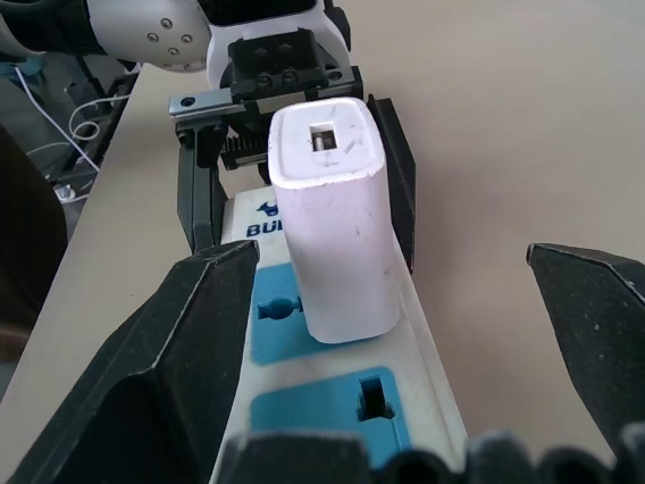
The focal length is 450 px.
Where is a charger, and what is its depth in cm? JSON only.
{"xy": [336, 217], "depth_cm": 9.2}
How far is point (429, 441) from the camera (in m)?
0.090
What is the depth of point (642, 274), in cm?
7.3
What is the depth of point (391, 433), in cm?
9.2
